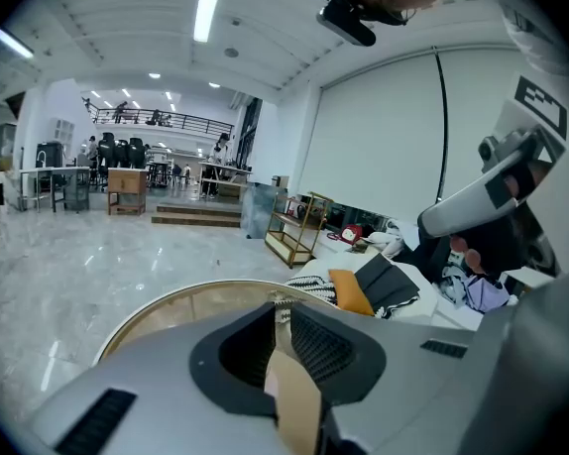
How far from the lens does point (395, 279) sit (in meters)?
0.74

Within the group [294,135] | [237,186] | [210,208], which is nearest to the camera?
[294,135]

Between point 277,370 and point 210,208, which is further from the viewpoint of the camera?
point 210,208

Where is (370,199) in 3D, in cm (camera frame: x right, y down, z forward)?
(84.6, -27.6, 136.5)

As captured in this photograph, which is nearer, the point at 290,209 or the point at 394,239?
the point at 394,239

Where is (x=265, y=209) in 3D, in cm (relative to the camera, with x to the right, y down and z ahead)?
(-26.5, -24.6, 203.9)

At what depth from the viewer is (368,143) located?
134.9 cm

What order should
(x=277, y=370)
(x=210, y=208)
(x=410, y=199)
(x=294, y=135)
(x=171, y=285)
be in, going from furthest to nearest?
(x=210, y=208) > (x=294, y=135) > (x=410, y=199) > (x=171, y=285) > (x=277, y=370)

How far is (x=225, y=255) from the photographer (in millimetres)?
1461

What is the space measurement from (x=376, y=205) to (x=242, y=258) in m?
1.43

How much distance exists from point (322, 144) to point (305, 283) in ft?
5.88

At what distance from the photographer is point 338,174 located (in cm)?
166.8

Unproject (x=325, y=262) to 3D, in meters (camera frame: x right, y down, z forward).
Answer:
(0.299, 0.251, 1.055)

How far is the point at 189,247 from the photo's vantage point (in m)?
1.42

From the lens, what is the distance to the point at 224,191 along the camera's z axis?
3.76 meters

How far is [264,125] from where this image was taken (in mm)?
3150

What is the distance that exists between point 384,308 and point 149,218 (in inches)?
115.52

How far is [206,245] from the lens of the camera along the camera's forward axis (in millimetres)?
1570

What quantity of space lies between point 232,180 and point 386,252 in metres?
3.28

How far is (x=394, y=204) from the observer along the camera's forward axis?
117.8 cm

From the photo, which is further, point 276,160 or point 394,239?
point 276,160

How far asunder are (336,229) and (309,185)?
0.71m

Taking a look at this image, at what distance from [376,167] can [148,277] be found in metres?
2.17
